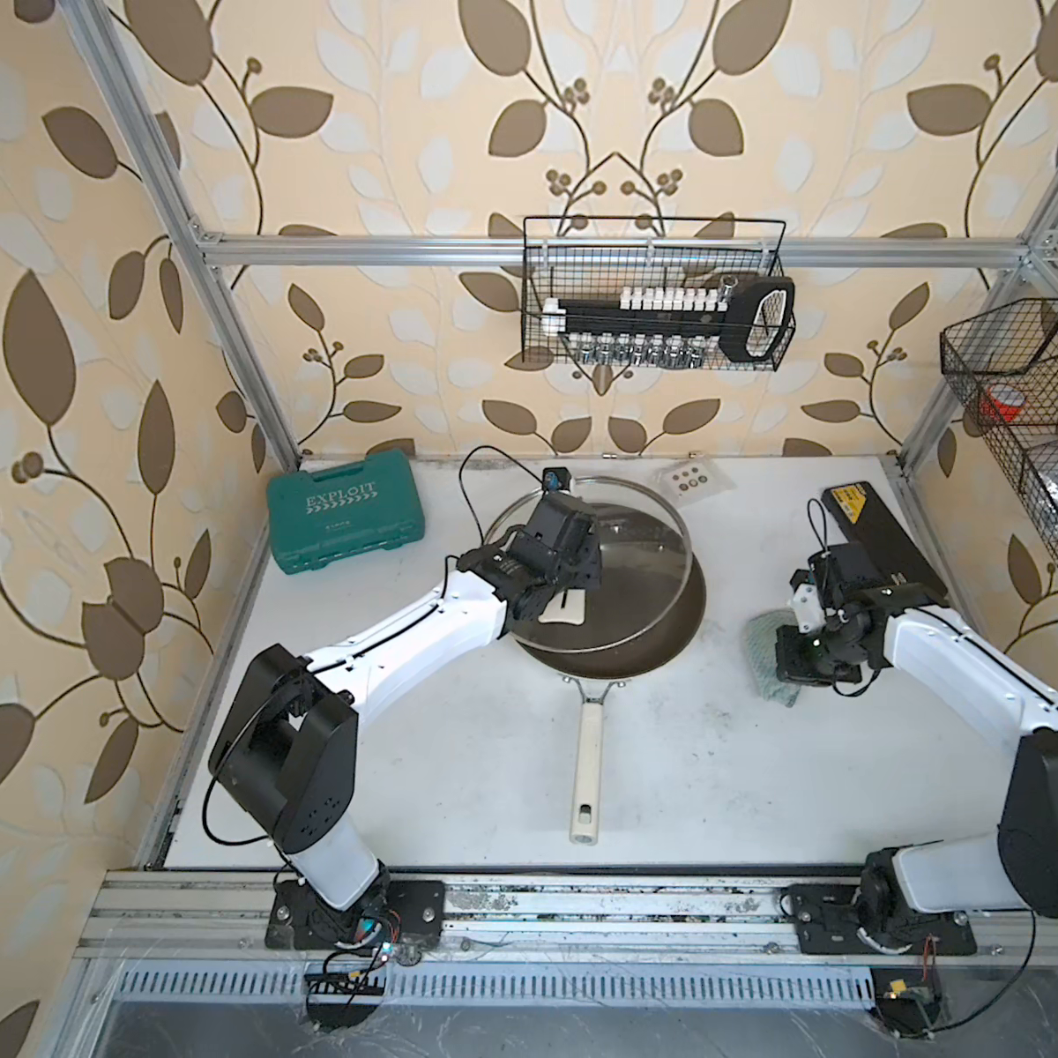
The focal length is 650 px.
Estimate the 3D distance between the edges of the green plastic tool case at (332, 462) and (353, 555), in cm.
19.3
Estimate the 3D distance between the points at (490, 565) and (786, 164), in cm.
67.4
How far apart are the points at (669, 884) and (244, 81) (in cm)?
110.2
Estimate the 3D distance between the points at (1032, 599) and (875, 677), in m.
0.402
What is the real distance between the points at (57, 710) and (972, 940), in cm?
104.4
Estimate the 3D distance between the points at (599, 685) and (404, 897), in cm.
34.0
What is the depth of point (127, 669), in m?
0.827
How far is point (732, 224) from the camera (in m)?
0.921
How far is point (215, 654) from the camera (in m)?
1.024
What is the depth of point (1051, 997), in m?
0.705
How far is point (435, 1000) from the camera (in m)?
0.707
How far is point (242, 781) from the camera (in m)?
0.471
